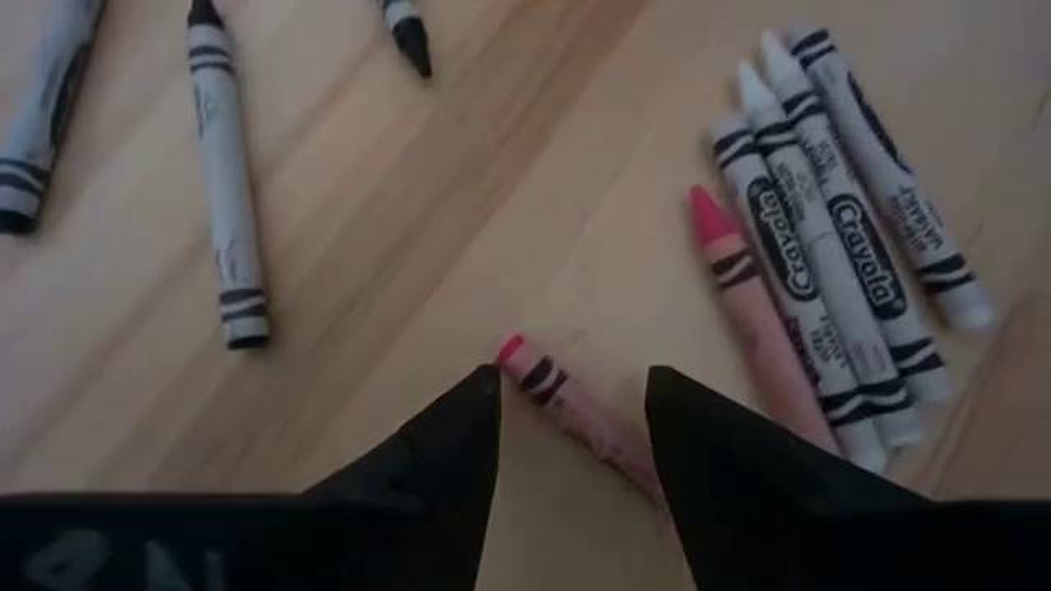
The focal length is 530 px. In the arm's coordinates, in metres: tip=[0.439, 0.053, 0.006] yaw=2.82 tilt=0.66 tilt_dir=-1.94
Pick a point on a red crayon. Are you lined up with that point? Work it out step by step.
Red crayon: pixel (567, 403)
Going straight down, the gripper lands at: (577, 392)
Offset right in the picture ~ -0.003 m
Offset up in the picture ~ -0.002 m
Picture right, in the arm's axes = (cos(yaw), sin(yaw)) = (cos(2.82), sin(2.82)) = (-0.949, 0.316)
Picture up, in the arm's axes = (-sin(yaw), cos(yaw)) = (-0.316, -0.949)
Move = offset right * picture right + offset up * picture up = -0.003 * (-0.949, 0.316) + (-0.002) * (-0.316, -0.949) = (0.003, 0.001) m
New position = tip + move = (0.439, 0.053) + (0.003, 0.001) = (0.442, 0.054) m
Distance to move = sqrt(0.003**2 + 0.001**2) = 0.003 m
Lined up (within 0.02 m)? 0.003 < 0.02, so yes
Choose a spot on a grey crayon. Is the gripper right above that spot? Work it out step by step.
Grey crayon: pixel (48, 102)
Going straight down, the gripper lands at: (577, 392)
Offset right in the picture ~ -0.120 m
Offset up in the picture ~ 0.064 m
Picture right, in the arm's axes = (cos(yaw), sin(yaw)) = (cos(2.82), sin(2.82)) = (-0.949, 0.316)
Picture up, in the arm's axes = (-sin(yaw), cos(yaw)) = (-0.316, -0.949)
Move = offset right * picture right + offset up * picture up = -0.120 * (-0.949, 0.316) + 0.064 * (-0.316, -0.949) = (0.094, -0.099) m
New position = tip + move = (0.439, 0.053) + (0.094, -0.099) = (0.533, -0.046) m
Distance to move = sqrt(0.094**2 + (-0.099)**2) = 0.137 m
Lined up (within 0.02 m)? 0.137 >= 0.02, so no
